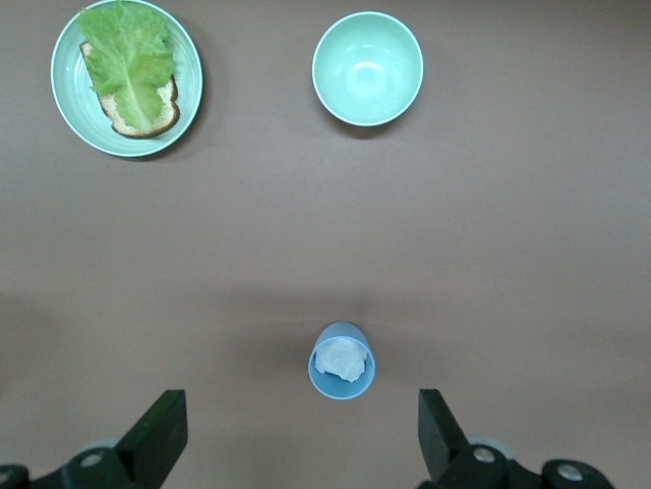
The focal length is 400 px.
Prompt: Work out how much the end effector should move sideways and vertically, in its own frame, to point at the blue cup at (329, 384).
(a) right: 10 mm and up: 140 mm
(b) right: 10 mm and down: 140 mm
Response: b

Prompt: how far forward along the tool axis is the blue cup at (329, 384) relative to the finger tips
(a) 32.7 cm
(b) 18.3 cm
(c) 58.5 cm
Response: a

